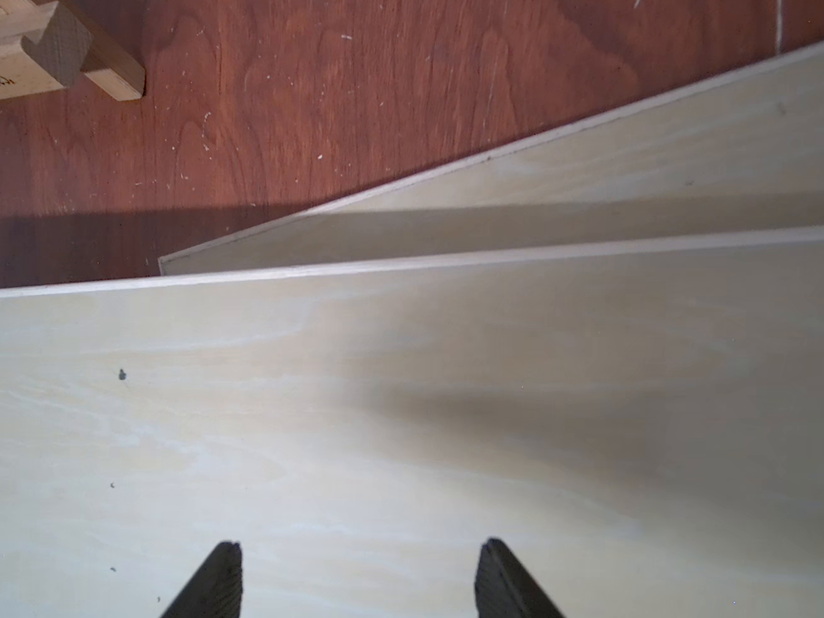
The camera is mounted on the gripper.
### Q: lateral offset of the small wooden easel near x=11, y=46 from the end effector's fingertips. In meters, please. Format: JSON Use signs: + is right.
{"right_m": -0.136}

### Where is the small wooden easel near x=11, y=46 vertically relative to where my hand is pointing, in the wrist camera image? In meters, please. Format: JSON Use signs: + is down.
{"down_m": -0.104}

